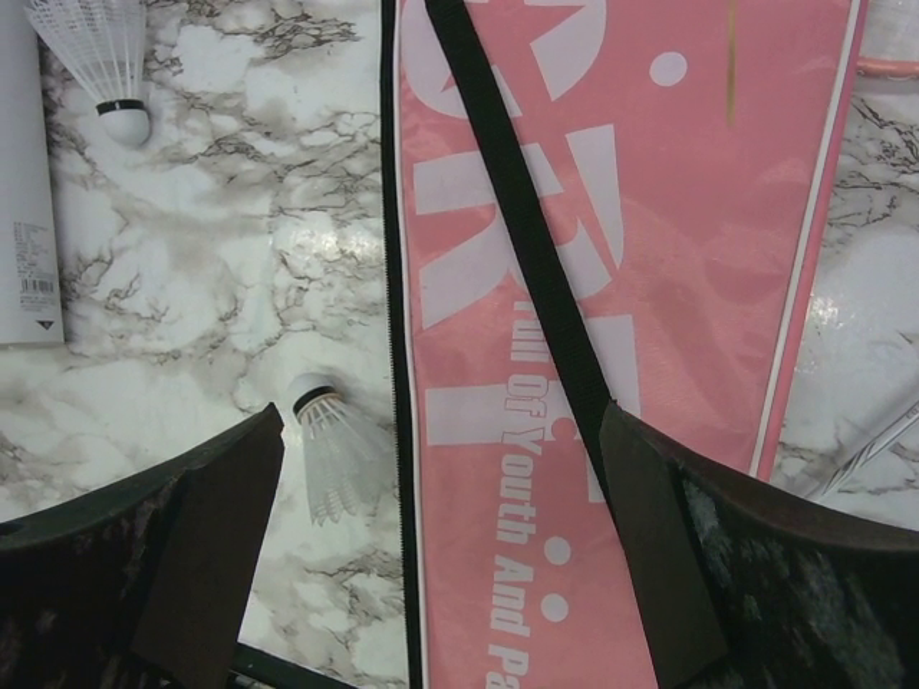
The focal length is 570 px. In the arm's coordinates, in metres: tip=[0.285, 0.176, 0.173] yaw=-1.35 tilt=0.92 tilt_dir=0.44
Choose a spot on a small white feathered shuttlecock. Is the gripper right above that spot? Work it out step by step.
Small white feathered shuttlecock: at (349, 452)
Where the gripper would land: (521, 392)
Error right in the picture ≈ -0.105 m
Error up in the picture ≈ -0.037 m
Picture right, in the arm's axes = (cos(yaw), sin(yaw)) = (cos(-1.35), sin(-1.35)) = (0.219, -0.976)
Picture up, in the arm's axes = (-sin(yaw), cos(yaw)) = (0.976, 0.219)
Move = error right × picture right + error up × picture up = -0.105 × (0.219, -0.976) + (-0.037) × (0.976, 0.219) = (-0.059, 0.094) m
Target = tip + move = (0.285, 0.176) + (-0.059, 0.094) = (0.226, 0.270) m
Distance to move = √((-0.059)² + 0.094²) = 0.111 m
Lined up (within 0.02 m)? 0.111 ≥ 0.02, so no
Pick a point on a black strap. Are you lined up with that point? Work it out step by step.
Black strap: at (579, 369)
Where the gripper would land: (521, 392)
Error right in the picture ≈ 0.027 m
Error up in the picture ≈ 0.010 m
Picture right, in the arm's axes = (cos(yaw), sin(yaw)) = (cos(-1.35), sin(-1.35)) = (0.219, -0.976)
Picture up, in the arm's axes = (-sin(yaw), cos(yaw)) = (0.976, 0.219)
Move = error right × picture right + error up × picture up = 0.027 × (0.219, -0.976) + 0.010 × (0.976, 0.219) = (0.016, -0.024) m
Target = tip + move = (0.285, 0.176) + (0.016, -0.024) = (0.301, 0.152) m
Distance to move = √(0.016² + (-0.024)²) = 0.029 m
Lined up (within 0.02 m)? 0.029 ≥ 0.02, so no
